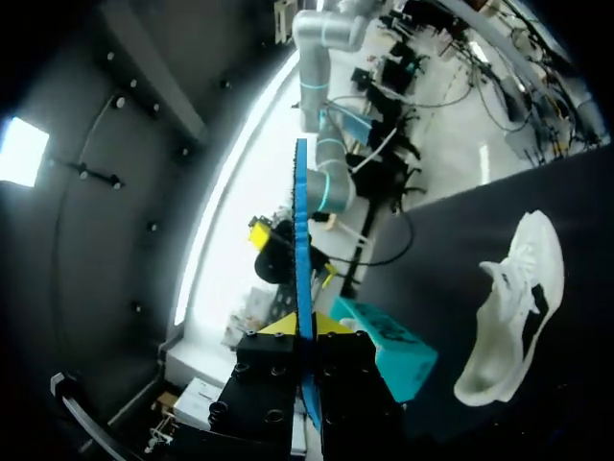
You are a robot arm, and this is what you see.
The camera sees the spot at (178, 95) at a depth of 153 cm.
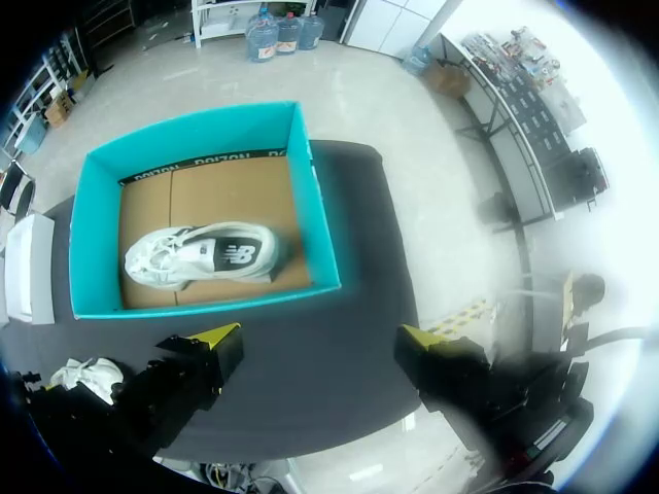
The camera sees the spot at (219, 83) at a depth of 125 cm.
